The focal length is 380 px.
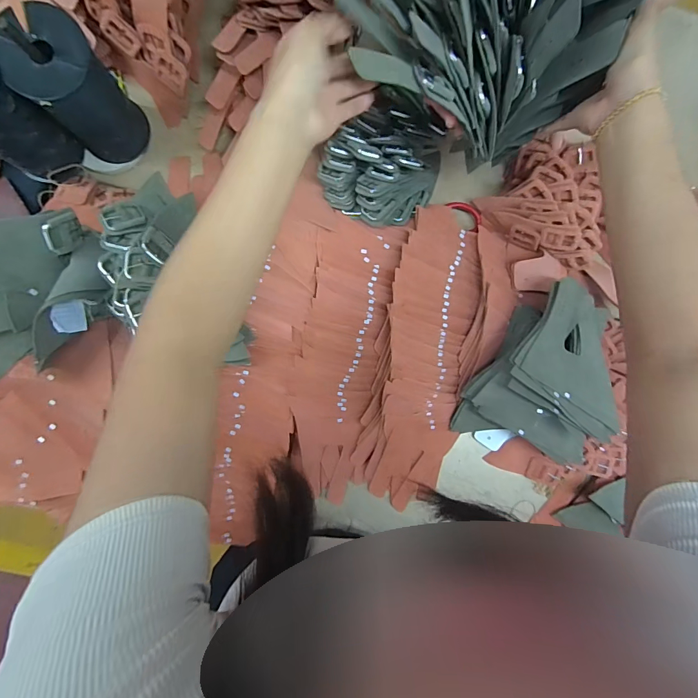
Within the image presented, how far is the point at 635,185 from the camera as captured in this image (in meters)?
0.318

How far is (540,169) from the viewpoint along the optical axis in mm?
562

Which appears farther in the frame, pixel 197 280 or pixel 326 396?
pixel 326 396

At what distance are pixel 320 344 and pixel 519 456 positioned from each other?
399 millimetres

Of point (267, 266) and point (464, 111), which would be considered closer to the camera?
point (464, 111)

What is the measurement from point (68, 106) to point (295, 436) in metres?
0.509

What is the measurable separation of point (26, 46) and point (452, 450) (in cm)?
76.2

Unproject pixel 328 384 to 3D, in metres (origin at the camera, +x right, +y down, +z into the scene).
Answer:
(-0.032, 0.055, 0.583)

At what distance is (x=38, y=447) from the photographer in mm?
526

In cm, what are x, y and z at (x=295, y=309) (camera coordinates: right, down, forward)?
(-8.1, -6.0, 58.1)

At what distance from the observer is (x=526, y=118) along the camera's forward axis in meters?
0.427

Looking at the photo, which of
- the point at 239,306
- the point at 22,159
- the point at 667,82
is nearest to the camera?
the point at 239,306

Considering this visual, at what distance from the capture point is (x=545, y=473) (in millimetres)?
650

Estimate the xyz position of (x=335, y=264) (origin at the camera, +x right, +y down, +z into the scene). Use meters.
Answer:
(-0.021, -0.133, 0.595)

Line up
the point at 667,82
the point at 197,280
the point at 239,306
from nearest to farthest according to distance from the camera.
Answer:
the point at 197,280 < the point at 239,306 < the point at 667,82

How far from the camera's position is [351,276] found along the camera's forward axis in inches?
22.94

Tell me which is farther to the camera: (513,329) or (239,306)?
(513,329)

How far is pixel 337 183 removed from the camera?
0.571m

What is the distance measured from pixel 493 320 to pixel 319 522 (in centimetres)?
44.1

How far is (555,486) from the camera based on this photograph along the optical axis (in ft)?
2.164

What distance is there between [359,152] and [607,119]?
28.4 centimetres

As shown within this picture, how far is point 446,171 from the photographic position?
0.622 metres

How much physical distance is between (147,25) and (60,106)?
17.7 cm
